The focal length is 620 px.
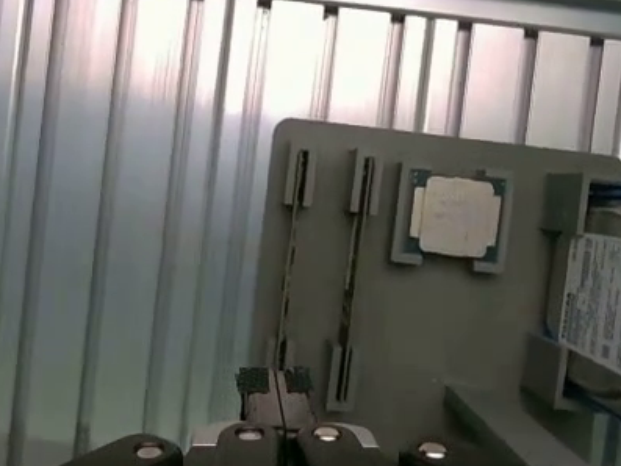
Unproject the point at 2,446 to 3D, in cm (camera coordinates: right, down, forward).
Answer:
(-18.5, 12.9, 35.7)

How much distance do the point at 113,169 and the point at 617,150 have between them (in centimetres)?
29.9

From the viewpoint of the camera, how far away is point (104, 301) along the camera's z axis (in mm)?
357

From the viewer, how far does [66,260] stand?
0.353 meters

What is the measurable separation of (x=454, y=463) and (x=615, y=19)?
0.357 meters

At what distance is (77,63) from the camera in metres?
0.347

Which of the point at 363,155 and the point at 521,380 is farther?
the point at 521,380

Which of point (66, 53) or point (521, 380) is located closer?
point (66, 53)

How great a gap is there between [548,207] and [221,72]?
0.204 m

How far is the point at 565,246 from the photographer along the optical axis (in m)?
0.356

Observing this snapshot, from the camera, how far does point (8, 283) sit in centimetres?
35.1

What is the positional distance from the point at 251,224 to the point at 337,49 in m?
0.115

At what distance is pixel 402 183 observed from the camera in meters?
0.351

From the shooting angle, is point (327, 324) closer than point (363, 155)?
No

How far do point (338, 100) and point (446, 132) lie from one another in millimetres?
66

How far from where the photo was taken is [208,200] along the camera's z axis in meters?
0.361

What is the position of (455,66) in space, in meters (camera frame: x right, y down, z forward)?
(0.086, -0.099, 0.371)

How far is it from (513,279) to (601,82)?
12.9 cm

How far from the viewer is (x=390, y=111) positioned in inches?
14.49

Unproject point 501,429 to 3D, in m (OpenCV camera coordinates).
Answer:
(0.090, 0.093, 0.310)

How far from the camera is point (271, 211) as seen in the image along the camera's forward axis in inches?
14.08
